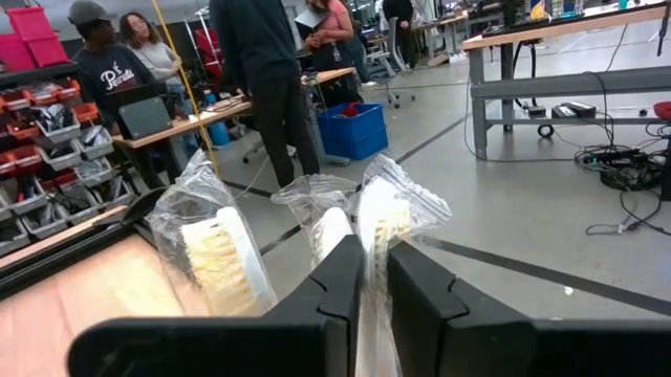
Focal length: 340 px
Q1. Under 16 cm from the camera, the wrapped toothbrush located at <380, 226>?
[A] No [B] Yes
A1. [B] Yes

Q2. Under 300 cm from the camera, point <413, 74>?
[A] Yes [B] No
A2. [B] No

Q3. Under 300 cm from the camera, point <464, 179>?
[A] Yes [B] No
A3. [A] Yes

Q4. Under 76 cm from the camera, point <243, 48>?
[A] No [B] Yes
A4. [A] No

